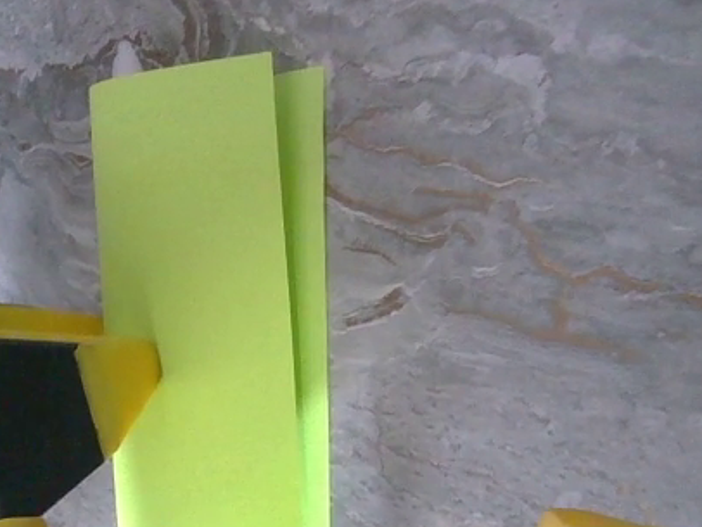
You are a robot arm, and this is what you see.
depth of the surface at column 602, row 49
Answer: 154 millimetres.
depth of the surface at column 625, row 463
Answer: 156 millimetres.
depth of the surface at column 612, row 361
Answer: 156 millimetres.
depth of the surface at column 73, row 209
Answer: 298 millimetres.
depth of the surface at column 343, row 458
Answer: 208 millimetres.
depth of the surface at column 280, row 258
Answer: 210 millimetres.
